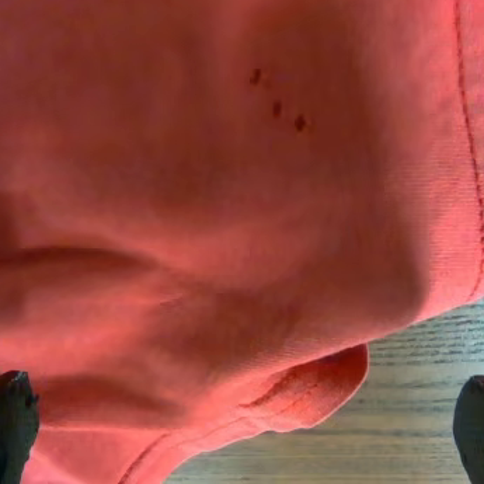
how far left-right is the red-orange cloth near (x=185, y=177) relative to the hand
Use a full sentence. The side-to-side move that centers the gripper on the red-orange cloth near (x=185, y=177) is 1.6 cm left.
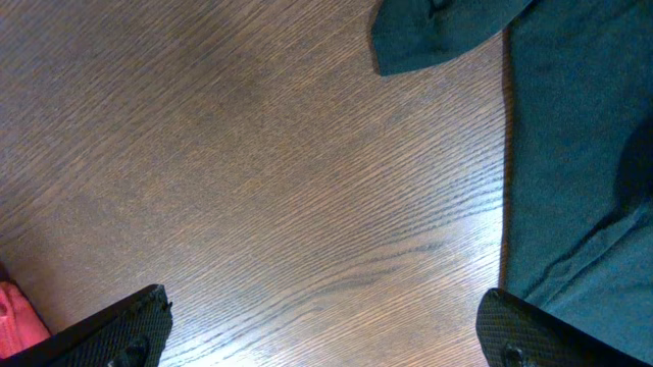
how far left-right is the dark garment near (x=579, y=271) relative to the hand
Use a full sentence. The side-to-side move that centers the gripper on the dark garment near (x=579, y=271) is 16.7 cm right.
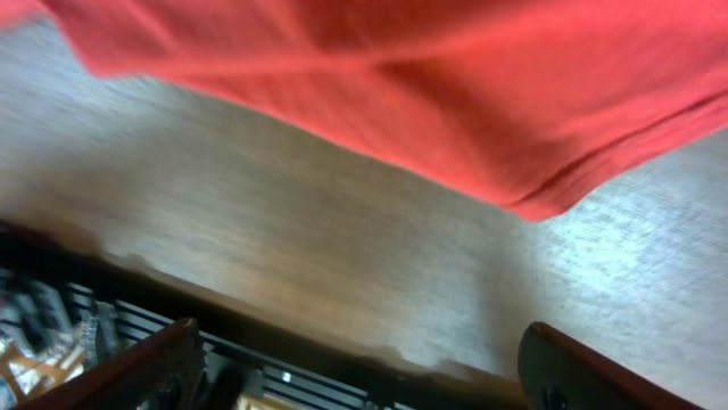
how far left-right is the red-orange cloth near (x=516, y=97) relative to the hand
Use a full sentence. The side-to-side move that centers the gripper on the red-orange cloth near (x=516, y=97) is 6.3 cm right.
